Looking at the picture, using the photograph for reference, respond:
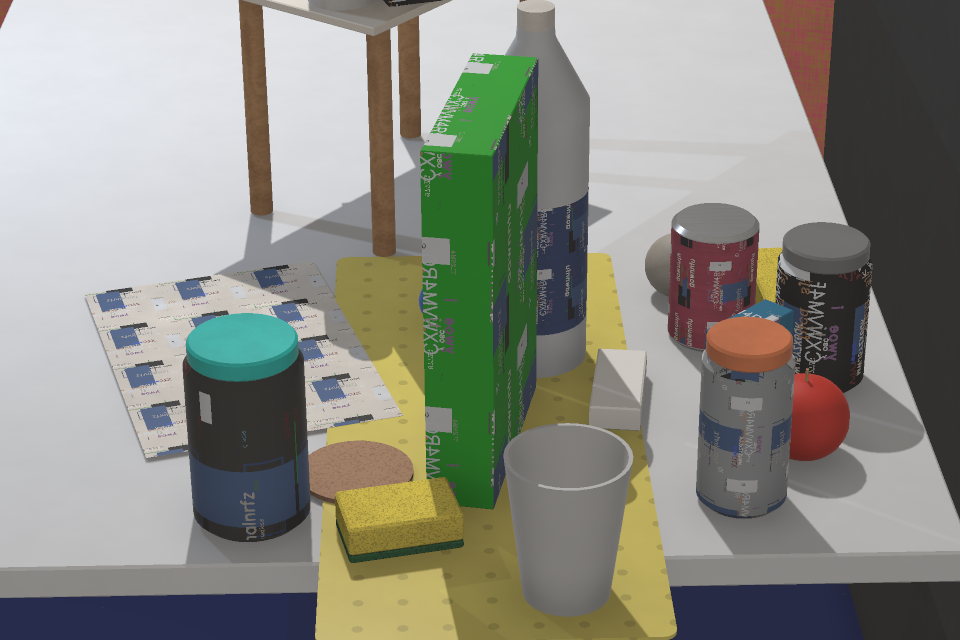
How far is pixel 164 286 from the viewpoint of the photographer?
2082 mm

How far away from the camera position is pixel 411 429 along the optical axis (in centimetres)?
185.7

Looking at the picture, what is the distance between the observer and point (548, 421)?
6.124ft

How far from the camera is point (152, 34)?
2.652 metres

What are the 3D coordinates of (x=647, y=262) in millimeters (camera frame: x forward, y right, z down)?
(2047, 148, -51)

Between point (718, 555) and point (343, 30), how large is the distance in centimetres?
113.4

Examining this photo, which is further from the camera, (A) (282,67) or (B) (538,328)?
(A) (282,67)

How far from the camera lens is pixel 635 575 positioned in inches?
65.82

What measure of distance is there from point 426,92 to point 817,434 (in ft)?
2.785

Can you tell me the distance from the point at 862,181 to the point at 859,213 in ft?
0.163

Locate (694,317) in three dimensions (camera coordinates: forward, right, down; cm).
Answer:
(195.8, 18.1, -0.2)

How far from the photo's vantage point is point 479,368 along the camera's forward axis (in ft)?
5.561

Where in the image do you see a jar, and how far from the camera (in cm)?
[827, 299], 185.7 cm

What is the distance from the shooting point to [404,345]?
6.501 ft

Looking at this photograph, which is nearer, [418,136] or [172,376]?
[172,376]

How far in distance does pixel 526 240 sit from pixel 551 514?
294 mm

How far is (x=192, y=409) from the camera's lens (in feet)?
5.511

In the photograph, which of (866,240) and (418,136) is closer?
(866,240)
